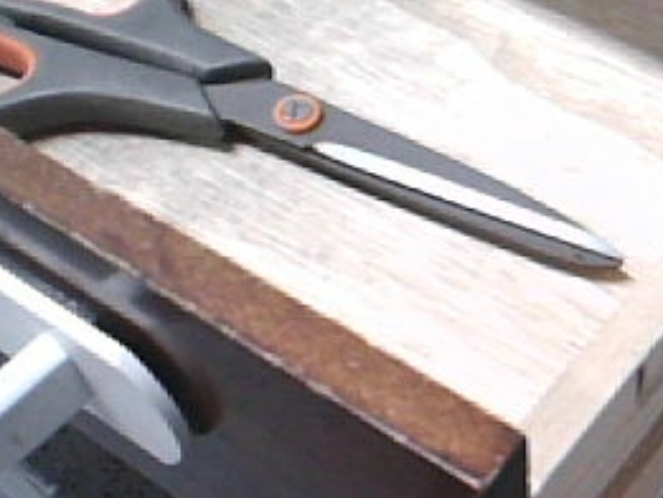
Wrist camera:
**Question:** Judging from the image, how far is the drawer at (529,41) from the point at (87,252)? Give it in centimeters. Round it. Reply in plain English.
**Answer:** The straight-line distance between the drawer at (529,41) and the point at (87,252) is 15 cm.

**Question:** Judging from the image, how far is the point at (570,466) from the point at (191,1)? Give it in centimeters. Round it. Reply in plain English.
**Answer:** The straight-line distance between the point at (570,466) and the point at (191,1) is 19 cm.

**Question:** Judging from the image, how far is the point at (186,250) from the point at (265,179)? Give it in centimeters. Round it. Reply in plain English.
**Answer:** The straight-line distance between the point at (186,250) and the point at (265,179) is 10 cm.

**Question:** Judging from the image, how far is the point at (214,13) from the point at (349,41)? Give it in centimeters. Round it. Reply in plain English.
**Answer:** The straight-line distance between the point at (214,13) and the point at (349,41) is 4 cm.

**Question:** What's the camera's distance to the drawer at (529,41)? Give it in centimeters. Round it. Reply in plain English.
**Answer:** The estimated depth of the drawer at (529,41) from the camera is 29 cm.

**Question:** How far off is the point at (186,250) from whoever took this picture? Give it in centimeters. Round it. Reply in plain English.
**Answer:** The depth of the point at (186,250) is 18 cm.

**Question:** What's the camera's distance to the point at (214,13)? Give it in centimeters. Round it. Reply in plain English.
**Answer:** From where the picture was taken, the point at (214,13) is about 32 cm away.

